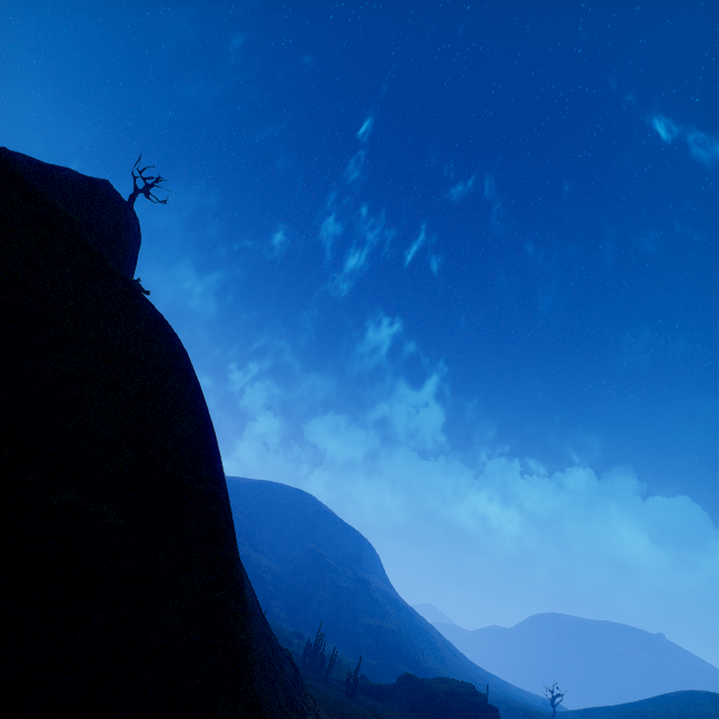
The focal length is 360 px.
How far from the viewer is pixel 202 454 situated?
1152 centimetres

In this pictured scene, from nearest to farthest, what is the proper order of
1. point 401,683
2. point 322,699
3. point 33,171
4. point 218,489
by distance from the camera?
point 218,489 → point 33,171 → point 322,699 → point 401,683

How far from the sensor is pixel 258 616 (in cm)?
2136

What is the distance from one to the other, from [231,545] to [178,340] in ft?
24.4

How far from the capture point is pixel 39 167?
666 inches

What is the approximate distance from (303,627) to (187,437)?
8632cm

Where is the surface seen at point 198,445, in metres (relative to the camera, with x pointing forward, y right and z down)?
(11.66, -5.23, 2.79)

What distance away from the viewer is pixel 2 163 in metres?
10.2

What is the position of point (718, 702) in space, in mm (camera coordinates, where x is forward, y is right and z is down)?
(74688, 74571, 71303)

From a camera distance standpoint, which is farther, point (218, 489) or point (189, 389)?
point (189, 389)

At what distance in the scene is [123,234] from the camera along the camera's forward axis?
64.9 feet

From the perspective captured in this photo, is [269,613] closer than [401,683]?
No

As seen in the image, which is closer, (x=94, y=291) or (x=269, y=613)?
(x=94, y=291)

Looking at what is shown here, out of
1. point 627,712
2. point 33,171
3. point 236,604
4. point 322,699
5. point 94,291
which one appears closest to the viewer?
point 236,604

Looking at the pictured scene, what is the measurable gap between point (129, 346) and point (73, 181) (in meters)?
12.6

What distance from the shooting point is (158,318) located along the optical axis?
13.4m

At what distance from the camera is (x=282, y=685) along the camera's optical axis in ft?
63.1

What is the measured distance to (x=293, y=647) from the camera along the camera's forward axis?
63.1 metres

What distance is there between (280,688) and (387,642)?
77.3m

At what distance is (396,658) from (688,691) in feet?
213

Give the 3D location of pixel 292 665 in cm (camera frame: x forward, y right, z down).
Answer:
(2847, -529, 2424)

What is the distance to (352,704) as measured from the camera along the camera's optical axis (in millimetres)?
36281

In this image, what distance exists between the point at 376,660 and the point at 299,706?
69.1 meters
